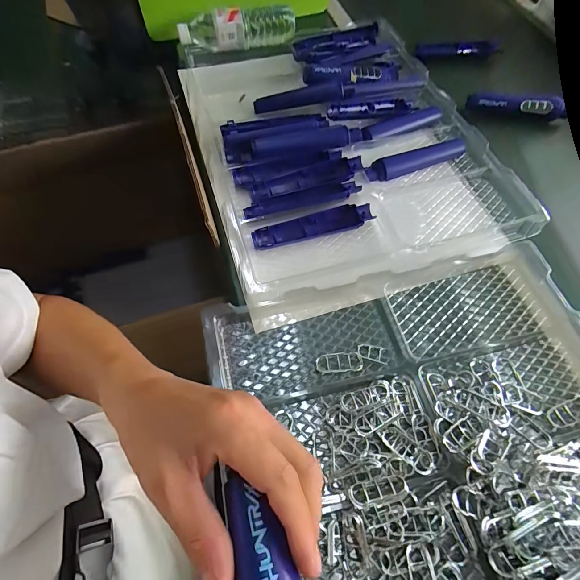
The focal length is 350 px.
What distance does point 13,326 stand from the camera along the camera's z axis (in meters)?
0.311

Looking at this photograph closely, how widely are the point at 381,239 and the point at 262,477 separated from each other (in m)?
0.355

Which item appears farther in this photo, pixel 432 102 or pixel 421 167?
pixel 432 102

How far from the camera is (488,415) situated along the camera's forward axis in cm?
35.2

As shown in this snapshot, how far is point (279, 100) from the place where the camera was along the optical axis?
1.942ft

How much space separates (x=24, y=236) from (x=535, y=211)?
1.026 m

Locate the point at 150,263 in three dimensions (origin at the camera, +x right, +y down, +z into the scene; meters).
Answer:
(-0.368, -0.071, 0.921)

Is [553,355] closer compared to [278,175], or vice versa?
[553,355]

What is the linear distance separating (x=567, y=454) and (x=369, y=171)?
0.411 m

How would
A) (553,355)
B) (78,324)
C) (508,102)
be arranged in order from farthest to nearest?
1. (508,102)
2. (553,355)
3. (78,324)

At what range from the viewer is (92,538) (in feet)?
0.905

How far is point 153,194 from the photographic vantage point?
2.532 feet

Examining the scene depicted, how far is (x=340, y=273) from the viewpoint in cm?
43.2

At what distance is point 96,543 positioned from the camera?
277 millimetres

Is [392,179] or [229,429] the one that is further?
[392,179]

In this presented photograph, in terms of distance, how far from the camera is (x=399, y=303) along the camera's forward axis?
43.1cm

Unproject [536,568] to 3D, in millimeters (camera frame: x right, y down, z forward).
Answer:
(202, 228, 286)

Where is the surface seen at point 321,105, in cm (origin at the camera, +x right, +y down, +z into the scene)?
(5.2, -30.2, 57.0)

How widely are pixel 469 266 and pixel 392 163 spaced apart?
0.201 m

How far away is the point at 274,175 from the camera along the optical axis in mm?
511

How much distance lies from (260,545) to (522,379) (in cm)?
35.1

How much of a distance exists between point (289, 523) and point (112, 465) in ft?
0.769

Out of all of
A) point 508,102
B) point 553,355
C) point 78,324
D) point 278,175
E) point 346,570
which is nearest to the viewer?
point 346,570
